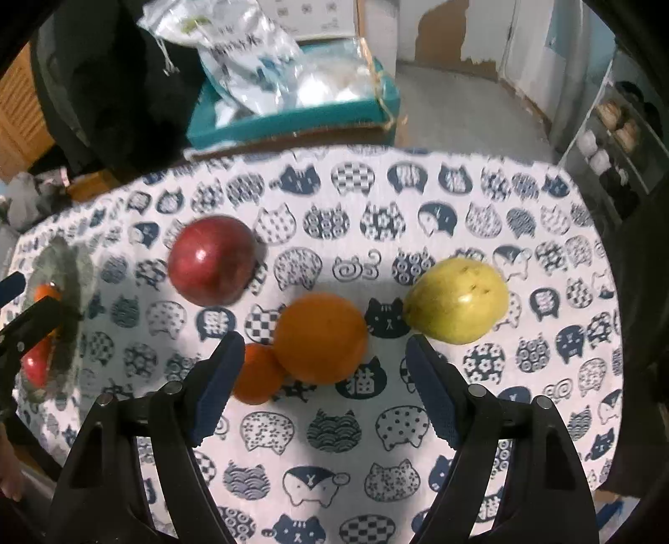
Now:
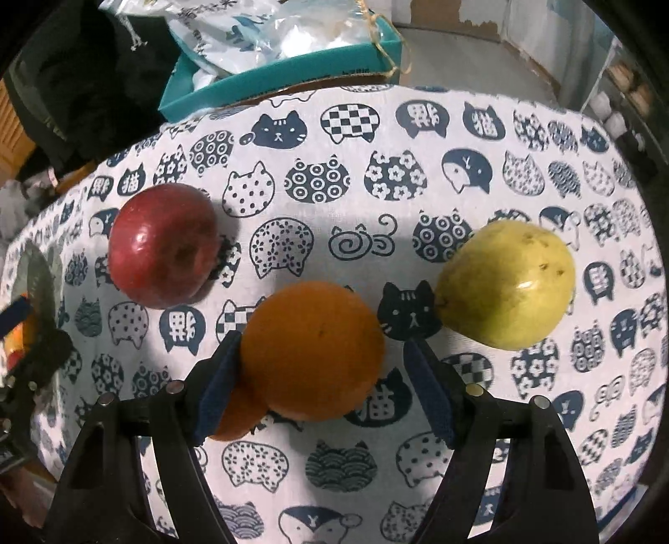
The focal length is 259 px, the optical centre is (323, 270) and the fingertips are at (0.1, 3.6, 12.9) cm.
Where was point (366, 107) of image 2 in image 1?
[365, 167]
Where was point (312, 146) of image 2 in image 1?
[323, 195]
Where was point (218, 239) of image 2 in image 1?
[252, 260]
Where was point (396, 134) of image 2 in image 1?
[386, 189]
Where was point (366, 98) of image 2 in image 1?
[366, 159]
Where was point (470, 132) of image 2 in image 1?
[443, 188]
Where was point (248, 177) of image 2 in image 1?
[274, 215]
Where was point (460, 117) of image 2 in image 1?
[437, 176]
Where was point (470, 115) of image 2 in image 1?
[444, 174]
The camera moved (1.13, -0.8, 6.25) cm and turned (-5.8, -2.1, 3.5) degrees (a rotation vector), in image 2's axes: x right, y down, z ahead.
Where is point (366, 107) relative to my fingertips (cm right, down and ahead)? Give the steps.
Same point in image 1: (365, 167)
Lens distortion: too large to triangulate
Estimated depth: about 15.6 cm
Right of the camera: about 3.0 cm
Down from the camera: about -11.6 cm
Offset = (right, down, depth) - fingertips = (3.0, -11.6, 15.6) - (0.1, 3.6, 12.9) = (2.9, -15.2, 2.7) cm
Would the fingertips close on that exact spot? no
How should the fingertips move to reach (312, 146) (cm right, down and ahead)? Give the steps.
Same point in image 1: (323, 195)
Lens distortion: too large to triangulate
Estimated depth: about 15.9 cm
Right of the camera: about -0.8 cm
Down from the camera: about -8.3 cm
Offset = (right, down, depth) - fingertips = (-0.8, -8.3, 15.9) - (0.1, 3.6, 12.9) = (-0.9, -11.9, 3.0) cm
Would the fingertips close on that exact spot? no
